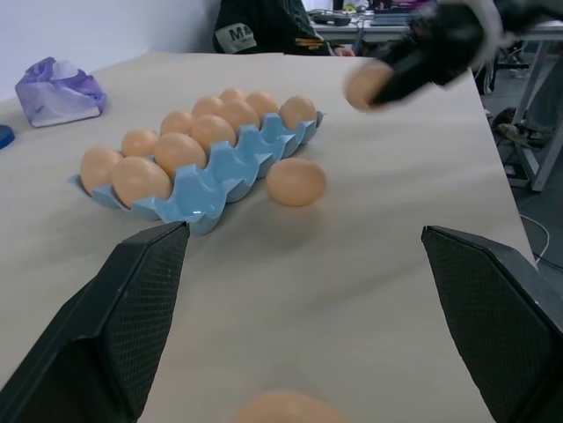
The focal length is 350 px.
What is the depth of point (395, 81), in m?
0.27
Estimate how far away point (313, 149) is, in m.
0.38
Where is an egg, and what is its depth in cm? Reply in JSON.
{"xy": [137, 180], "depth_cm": 25.7}
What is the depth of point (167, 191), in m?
0.27
